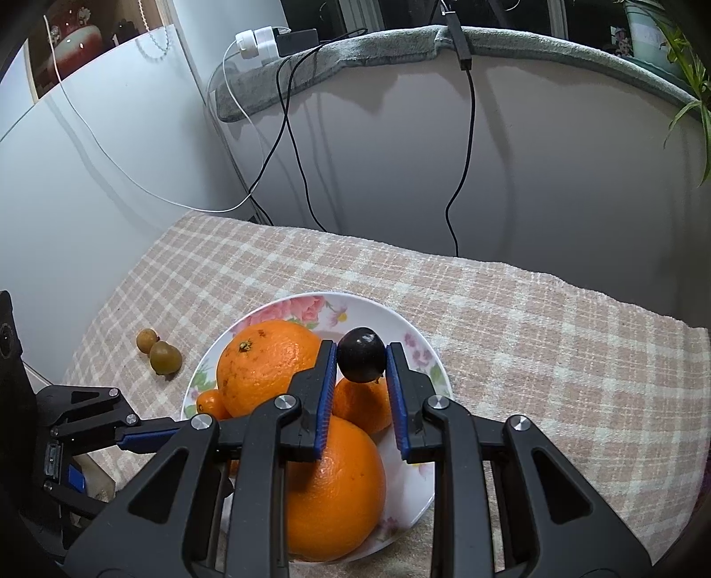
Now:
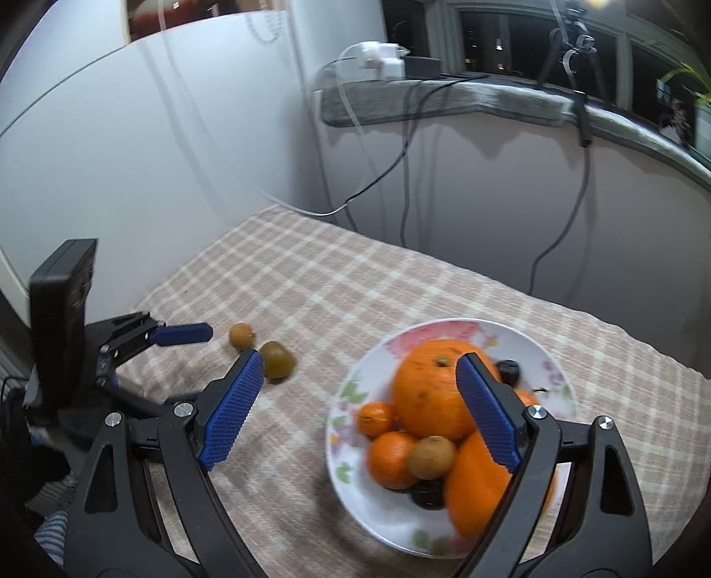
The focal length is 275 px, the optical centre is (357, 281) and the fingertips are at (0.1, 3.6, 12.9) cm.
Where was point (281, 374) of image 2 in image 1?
[171, 370]
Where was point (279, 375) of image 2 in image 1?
[171, 371]
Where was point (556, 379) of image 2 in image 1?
[422, 357]
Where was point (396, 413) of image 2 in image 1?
[224, 401]
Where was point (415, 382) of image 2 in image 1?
[222, 368]
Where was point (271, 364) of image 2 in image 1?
[158, 362]
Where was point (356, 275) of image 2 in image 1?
[238, 265]
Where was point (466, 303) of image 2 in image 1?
[339, 274]
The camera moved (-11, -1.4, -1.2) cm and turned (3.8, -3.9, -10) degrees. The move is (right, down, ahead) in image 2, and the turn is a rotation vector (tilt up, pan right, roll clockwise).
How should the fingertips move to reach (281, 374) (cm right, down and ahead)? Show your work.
In image 1: (171, 370)
Lens distortion: too large to triangulate
Depth by eye: about 22.0 cm
Right of the camera: about -6.6 cm
Down from the camera: about 8.0 cm
From the fingertips = (right, down, depth) - fingertips = (-6.6, 8.0, 22.0) - (0.1, 3.6, 12.9) = (-6.7, 4.4, 9.1) cm
Would closing now pinch that exact spot? no
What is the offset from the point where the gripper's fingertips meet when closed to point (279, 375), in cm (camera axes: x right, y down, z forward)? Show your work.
In image 1: (171, 371)
Lens distortion: too large to triangulate
Depth by eye: about 22.0 cm
Right of the camera: about -6.8 cm
Down from the camera: about 8.1 cm
From the fingertips = (right, down, depth) - fingertips = (-6.8, 8.1, 22.0) - (0.1, 3.6, 12.9) = (-6.9, 4.5, 9.1) cm
Would closing now pinch that exact spot? no
